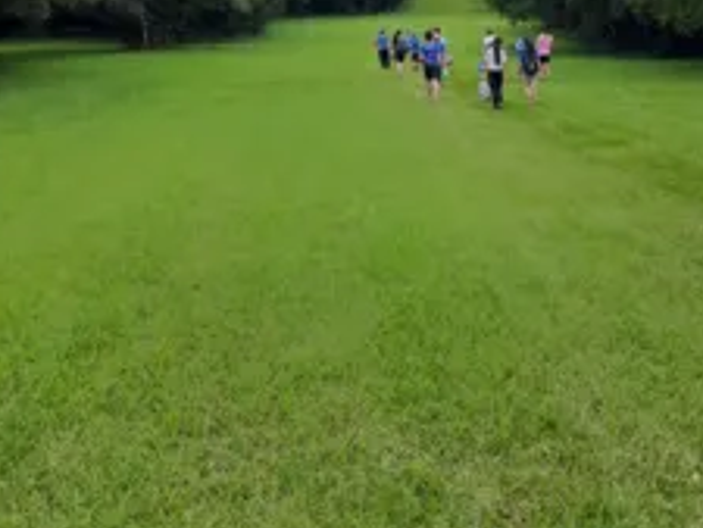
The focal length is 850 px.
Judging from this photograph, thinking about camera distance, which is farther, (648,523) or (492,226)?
(492,226)

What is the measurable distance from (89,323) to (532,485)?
80.8 inches

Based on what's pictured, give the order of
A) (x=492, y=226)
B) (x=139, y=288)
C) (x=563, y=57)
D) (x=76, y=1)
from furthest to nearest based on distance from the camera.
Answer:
(x=563, y=57), (x=76, y=1), (x=492, y=226), (x=139, y=288)

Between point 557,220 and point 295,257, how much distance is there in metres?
1.62

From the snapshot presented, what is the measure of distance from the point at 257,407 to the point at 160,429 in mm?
313

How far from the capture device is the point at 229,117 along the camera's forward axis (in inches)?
385

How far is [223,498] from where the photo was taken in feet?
7.69

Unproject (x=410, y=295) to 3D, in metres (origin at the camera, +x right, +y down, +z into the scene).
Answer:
(0.29, 0.11, 3.93)

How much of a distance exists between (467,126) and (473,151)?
1509 mm

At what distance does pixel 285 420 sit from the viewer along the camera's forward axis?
2.77 metres

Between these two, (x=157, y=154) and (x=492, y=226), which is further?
(x=157, y=154)

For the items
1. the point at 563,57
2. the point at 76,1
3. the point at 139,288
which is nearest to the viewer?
the point at 139,288

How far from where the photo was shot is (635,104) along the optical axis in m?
9.27

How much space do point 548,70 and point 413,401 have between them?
11.4m

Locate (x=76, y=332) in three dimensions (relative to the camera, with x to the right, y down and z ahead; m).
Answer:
(-1.06, 0.24, 3.53)

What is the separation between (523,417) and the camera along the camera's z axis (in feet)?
8.89

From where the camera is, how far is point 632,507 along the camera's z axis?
219 cm

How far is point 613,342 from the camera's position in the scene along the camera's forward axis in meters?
3.25

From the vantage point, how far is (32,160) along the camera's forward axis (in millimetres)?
7099

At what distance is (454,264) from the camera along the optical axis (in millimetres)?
4359

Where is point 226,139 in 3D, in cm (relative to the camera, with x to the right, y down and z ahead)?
(-118, -128, 833)

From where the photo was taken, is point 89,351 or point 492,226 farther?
point 492,226

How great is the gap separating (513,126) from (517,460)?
6750 millimetres
